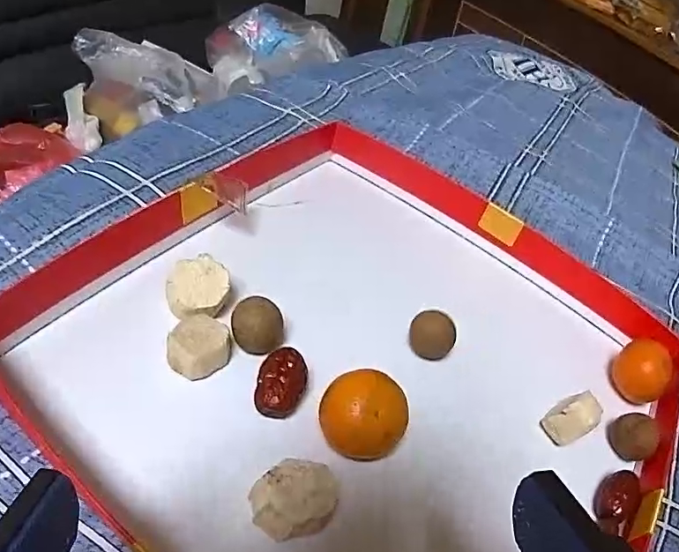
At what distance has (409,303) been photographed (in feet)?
0.896

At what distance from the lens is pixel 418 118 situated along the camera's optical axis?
43.6 cm

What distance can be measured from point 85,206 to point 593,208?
0.337 metres

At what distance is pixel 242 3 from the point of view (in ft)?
3.659

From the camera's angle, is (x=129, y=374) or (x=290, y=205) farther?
(x=290, y=205)

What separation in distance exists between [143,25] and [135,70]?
0.286 meters

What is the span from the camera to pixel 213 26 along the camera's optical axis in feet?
3.526

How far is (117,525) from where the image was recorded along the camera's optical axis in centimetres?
13.9

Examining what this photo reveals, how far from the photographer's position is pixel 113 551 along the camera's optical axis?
15.2cm

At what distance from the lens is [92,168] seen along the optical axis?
0.289 meters

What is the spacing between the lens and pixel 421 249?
0.309m

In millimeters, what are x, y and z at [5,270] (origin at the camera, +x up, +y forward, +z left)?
(6, 219, 154)

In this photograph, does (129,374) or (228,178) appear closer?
(129,374)

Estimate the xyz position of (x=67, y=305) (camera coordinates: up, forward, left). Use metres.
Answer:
(-0.011, 0.217, 0.119)

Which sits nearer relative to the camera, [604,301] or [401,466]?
[401,466]

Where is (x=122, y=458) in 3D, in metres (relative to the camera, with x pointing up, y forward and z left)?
(-0.066, 0.178, 0.078)

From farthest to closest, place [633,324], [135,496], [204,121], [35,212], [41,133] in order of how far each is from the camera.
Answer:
[41,133], [204,121], [633,324], [35,212], [135,496]

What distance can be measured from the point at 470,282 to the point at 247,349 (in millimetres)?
138

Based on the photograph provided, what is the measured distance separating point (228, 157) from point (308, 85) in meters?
0.135

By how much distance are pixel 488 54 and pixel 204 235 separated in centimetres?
49.7

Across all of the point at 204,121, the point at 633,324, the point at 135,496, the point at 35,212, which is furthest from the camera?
the point at 204,121

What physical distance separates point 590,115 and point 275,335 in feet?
1.671

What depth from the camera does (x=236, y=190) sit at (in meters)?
0.272
